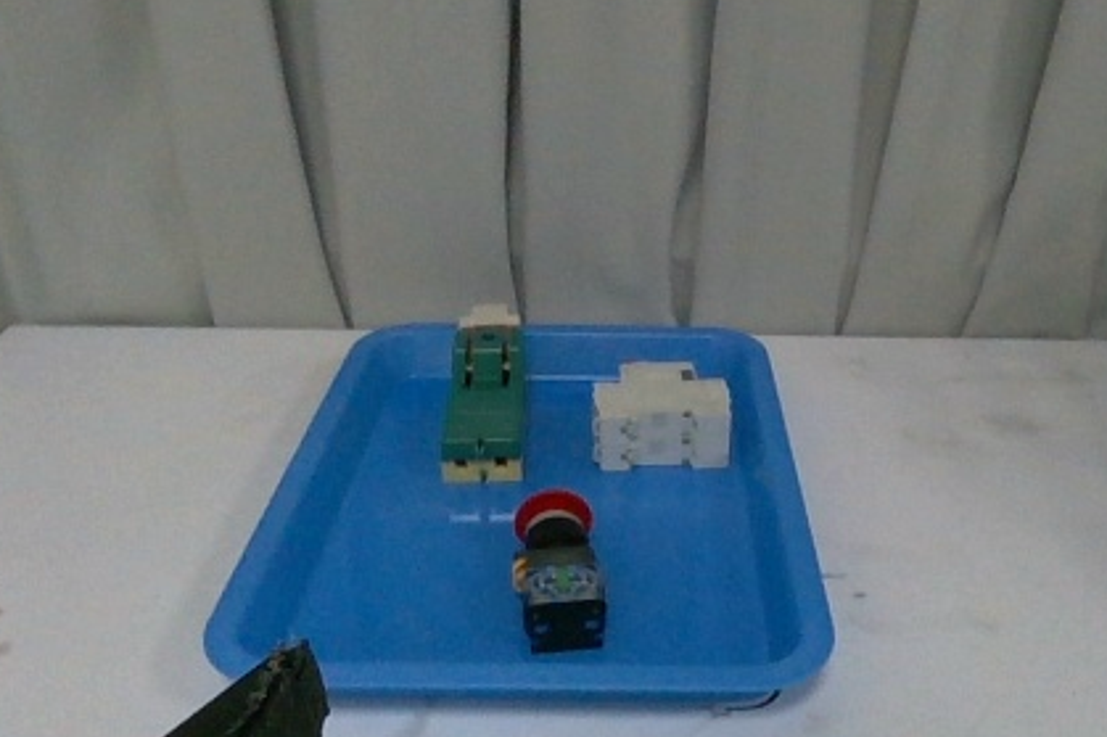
The white block component — depth?
A. 599 mm
B. 924 mm
A.
How wide is the white block component from the gripper's point of view?
A. 78 mm
B. 265 mm
C. 143 mm
D. 42 mm
A.
I'd like the distance from the camera to the flat blue plastic tray.
A. 533 mm
B. 1016 mm
A.
Estimate the distance from the camera to the green terminal block.
A. 589 mm
B. 859 mm
A.
